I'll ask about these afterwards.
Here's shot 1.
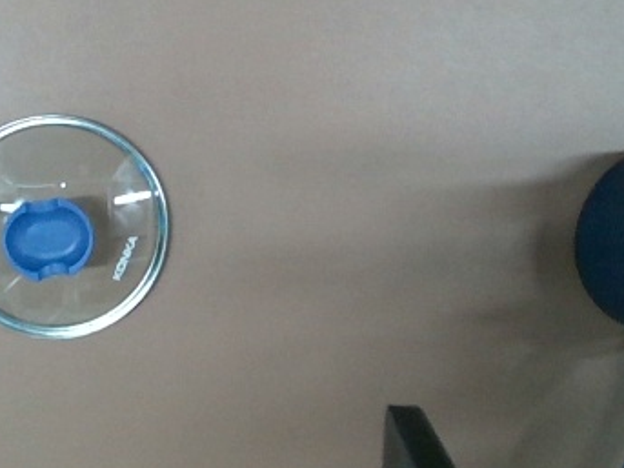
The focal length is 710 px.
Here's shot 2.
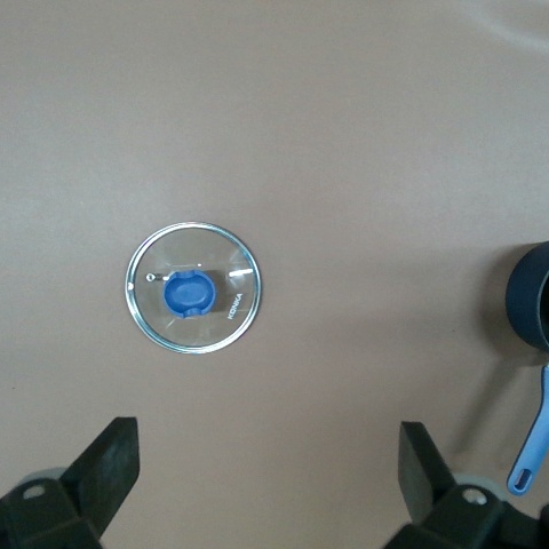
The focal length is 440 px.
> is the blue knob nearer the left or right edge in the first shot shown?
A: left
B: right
A: left
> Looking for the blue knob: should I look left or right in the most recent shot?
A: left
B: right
A: left
